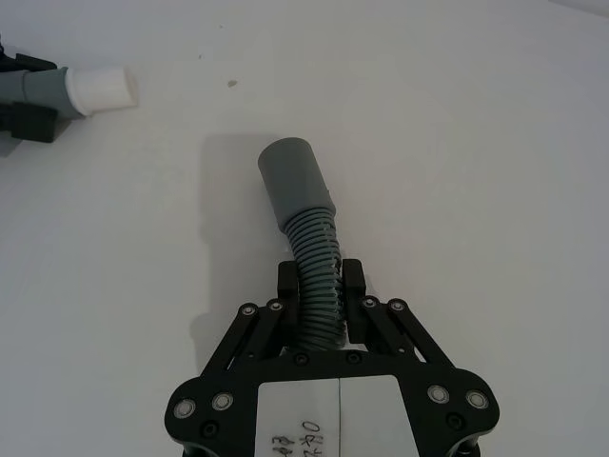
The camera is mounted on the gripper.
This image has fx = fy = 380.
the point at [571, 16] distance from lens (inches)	9
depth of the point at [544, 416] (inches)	5
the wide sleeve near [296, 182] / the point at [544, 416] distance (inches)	5
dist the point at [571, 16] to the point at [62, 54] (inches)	12
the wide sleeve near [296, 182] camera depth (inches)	6
